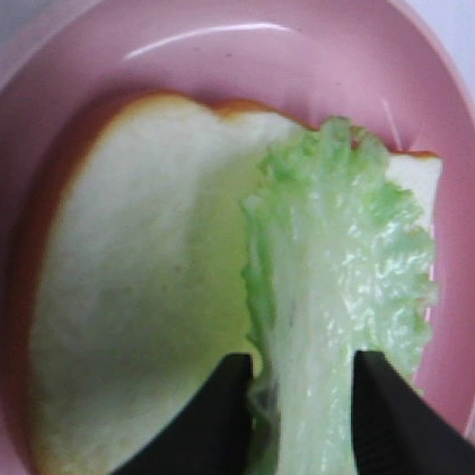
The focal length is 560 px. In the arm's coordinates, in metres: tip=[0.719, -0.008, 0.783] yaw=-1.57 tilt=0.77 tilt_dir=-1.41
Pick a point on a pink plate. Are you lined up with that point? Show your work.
Pink plate: pixel (363, 61)
Spot straight below the gripper: (299, 392)
Error right in the image ≈ 0.065 m
Error up in the image ≈ 0.074 m
Image right, in the arm's axes = (cos(yaw), sin(yaw)) = (cos(-1.57), sin(-1.57)) = (0.001, -1.000)
Image up, in the arm's axes = (-sin(yaw), cos(yaw)) = (1.000, 0.001)
Move = error right · image right + error up · image up = 0.065 · (0.001, -1.000) + 0.074 · (1.000, 0.001) = (0.074, -0.065) m
Target = tip + move = (0.719, -0.008) + (0.074, -0.065) = (0.793, -0.073) m
Distance to move = √(0.074² + (-0.065)²) = 0.098 m
Lined up (within 0.02 m)? 0.098 ≥ 0.02, so no
